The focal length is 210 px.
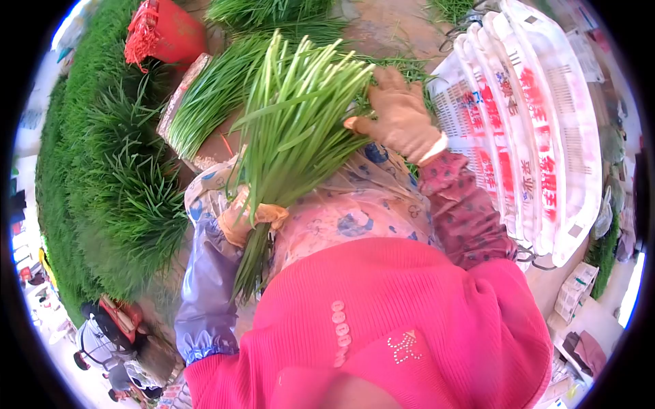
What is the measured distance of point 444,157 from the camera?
0.25 m

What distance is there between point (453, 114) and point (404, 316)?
2.363ft

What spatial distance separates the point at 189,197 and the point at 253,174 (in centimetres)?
29.5

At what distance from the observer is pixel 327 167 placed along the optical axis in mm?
339

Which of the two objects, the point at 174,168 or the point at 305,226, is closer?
the point at 305,226

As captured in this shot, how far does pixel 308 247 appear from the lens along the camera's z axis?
0.29 metres

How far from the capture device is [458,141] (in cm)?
65.0

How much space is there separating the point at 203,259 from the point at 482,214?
0.42 m

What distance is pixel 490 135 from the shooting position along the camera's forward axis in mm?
441

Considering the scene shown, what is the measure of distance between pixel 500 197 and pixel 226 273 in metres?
0.70

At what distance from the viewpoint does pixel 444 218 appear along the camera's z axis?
27.6cm

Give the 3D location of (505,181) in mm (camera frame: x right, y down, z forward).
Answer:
(524, -56, 458)

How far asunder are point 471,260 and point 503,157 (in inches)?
17.02

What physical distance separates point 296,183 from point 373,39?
0.83m

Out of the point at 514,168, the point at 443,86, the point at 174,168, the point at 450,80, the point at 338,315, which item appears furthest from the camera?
the point at 174,168

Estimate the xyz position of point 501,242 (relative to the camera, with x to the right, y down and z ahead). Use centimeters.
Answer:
(22.7, 5.6, 20.2)

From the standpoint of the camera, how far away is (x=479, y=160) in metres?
0.56

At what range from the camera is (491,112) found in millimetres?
409

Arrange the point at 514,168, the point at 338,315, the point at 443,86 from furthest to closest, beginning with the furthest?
the point at 443,86
the point at 514,168
the point at 338,315

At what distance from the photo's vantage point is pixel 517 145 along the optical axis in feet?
1.18

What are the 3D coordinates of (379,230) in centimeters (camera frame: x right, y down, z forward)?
(6.7, 4.2, 27.8)

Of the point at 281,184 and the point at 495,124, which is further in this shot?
the point at 495,124
